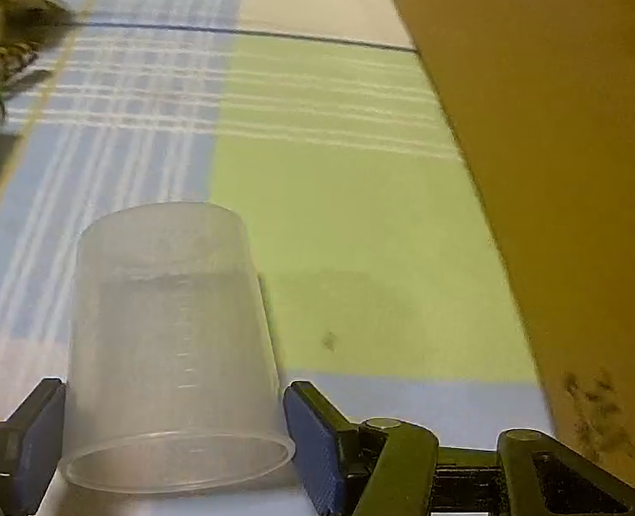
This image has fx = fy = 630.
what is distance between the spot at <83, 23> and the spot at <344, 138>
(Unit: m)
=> 0.142 meters
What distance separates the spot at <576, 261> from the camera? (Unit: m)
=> 0.174 meters
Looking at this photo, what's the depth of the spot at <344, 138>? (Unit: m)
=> 0.255 meters
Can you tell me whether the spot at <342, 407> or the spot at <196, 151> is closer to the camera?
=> the spot at <342, 407>
